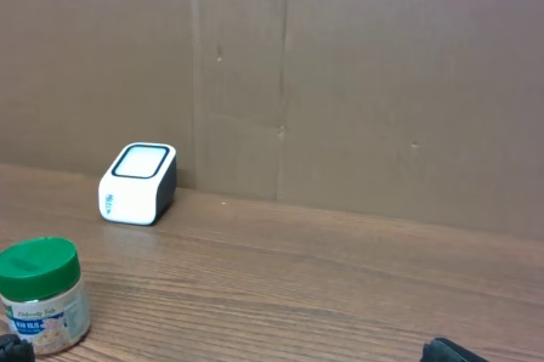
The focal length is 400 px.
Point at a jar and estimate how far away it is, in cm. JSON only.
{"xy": [37, 267], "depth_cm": 31.7}
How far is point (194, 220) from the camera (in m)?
0.590
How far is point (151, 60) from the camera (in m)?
0.644
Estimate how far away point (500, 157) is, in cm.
51.9
